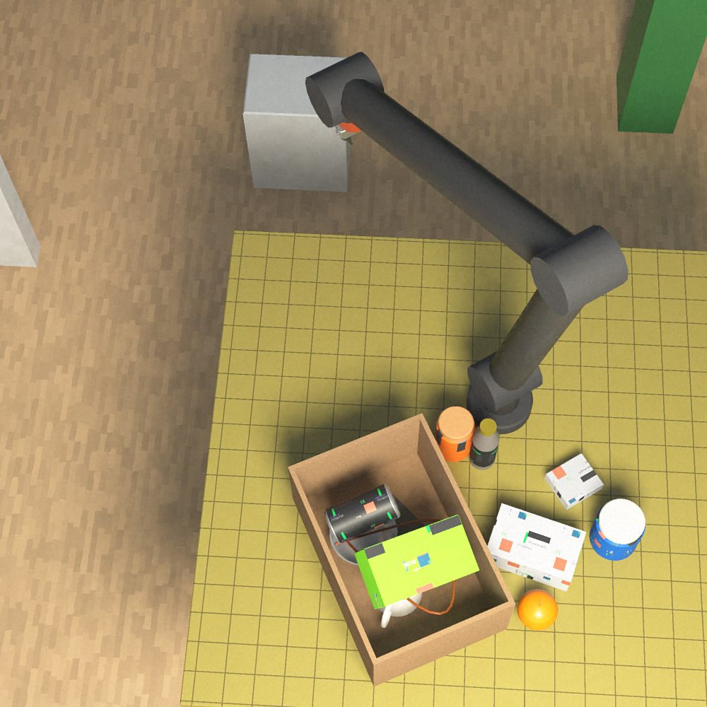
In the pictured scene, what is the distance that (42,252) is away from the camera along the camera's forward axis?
12.003ft

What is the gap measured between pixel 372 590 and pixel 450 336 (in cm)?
60.9

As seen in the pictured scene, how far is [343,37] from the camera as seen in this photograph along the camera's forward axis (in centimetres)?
395.9

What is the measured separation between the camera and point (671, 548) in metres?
2.49

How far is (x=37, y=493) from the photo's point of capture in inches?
132.32

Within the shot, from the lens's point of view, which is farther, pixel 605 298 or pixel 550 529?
pixel 605 298

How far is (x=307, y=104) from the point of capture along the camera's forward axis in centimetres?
342.7

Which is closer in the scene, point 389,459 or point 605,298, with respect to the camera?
point 389,459

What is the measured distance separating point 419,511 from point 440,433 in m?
0.16

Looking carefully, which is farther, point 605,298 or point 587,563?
point 605,298

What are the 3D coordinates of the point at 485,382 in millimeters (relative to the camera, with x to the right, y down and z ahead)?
(238, 52, 2444)

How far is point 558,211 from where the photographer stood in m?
3.69

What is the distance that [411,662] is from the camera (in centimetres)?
234.0

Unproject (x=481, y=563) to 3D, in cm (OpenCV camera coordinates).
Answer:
(22.5, 36.9, 237.9)

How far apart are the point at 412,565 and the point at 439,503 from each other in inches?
10.39

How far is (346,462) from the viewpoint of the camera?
2466mm

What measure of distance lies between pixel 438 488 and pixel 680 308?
0.63m
